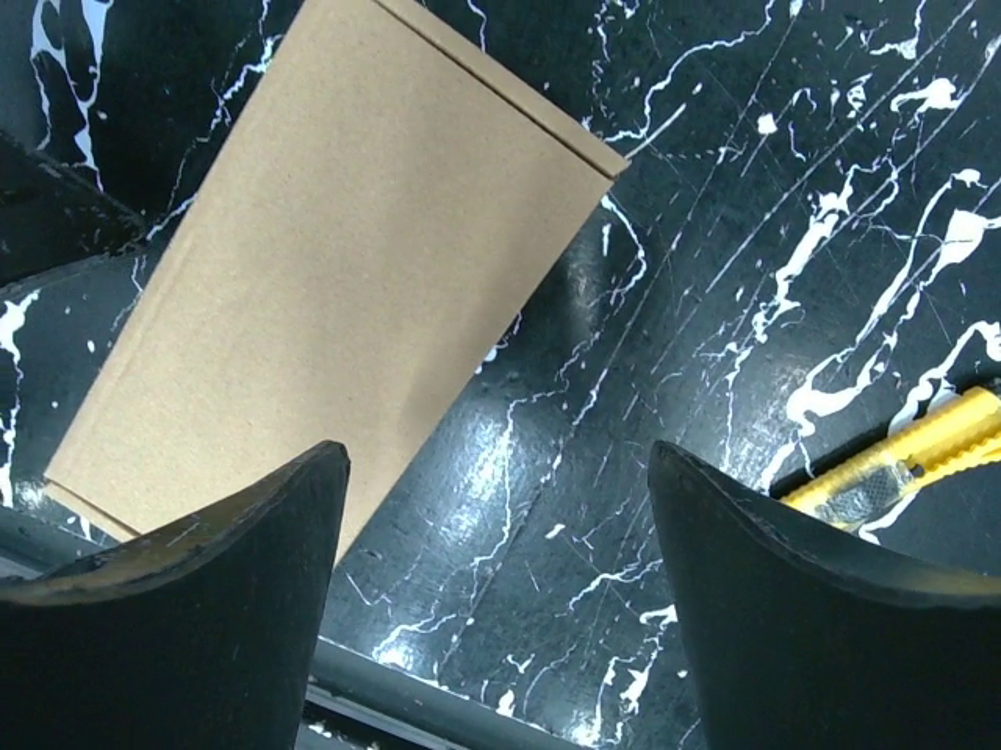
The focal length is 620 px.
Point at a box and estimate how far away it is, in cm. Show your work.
Position in the image: (394, 191)
Opposite edges: (187, 215), (449, 404)
Apparent span = sqrt((449 - 187)**2 + (404 - 215)**2) = 323 px
True span ~ 9.0 cm
Distance from the camera = focal length * true span / apparent span = 620 * 9.0 / 323 = 17.3 cm
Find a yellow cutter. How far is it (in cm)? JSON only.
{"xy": [957, 438], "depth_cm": 22.1}
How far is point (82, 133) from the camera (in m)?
0.21
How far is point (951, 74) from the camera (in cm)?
19.9
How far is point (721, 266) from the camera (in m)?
0.22
